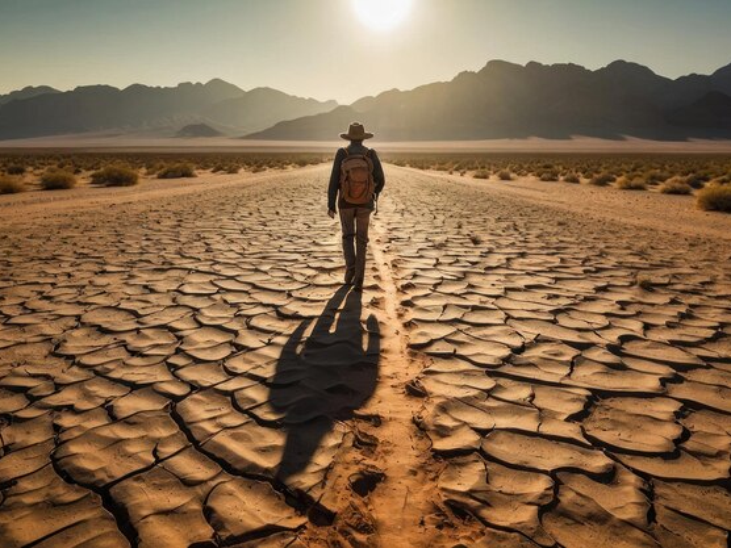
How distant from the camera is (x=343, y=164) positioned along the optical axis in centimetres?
442

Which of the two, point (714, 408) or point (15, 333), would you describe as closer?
point (714, 408)

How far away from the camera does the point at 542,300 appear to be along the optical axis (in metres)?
4.44

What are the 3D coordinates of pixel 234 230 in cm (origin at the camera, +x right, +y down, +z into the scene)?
(-237, -79, 812)

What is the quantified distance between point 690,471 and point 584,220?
8903 millimetres

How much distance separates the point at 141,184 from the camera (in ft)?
60.3

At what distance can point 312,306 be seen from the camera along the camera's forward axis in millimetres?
4315

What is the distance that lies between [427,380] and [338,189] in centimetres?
253

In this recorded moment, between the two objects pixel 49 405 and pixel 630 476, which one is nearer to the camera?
pixel 630 476

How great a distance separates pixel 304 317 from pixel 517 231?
5572 mm

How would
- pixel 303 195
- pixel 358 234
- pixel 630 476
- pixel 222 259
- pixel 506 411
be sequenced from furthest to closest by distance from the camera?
pixel 303 195, pixel 222 259, pixel 358 234, pixel 506 411, pixel 630 476

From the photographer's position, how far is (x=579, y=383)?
284 cm

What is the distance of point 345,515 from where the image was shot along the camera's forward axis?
5.92 feet

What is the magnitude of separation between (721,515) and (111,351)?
12.2 ft

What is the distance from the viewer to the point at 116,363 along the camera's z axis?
3144 millimetres

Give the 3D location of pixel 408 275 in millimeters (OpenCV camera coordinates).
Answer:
(529, 15, 5406)

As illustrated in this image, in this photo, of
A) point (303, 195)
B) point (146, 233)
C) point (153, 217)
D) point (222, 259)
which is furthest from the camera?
point (303, 195)

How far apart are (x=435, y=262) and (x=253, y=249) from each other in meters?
2.74

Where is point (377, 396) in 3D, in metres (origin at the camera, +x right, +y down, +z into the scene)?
(0.08, 0.76, 2.73)

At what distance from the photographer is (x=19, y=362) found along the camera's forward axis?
3.17 meters

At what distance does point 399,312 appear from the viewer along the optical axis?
4.19m

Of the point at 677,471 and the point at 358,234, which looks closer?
the point at 677,471

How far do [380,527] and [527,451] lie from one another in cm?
88
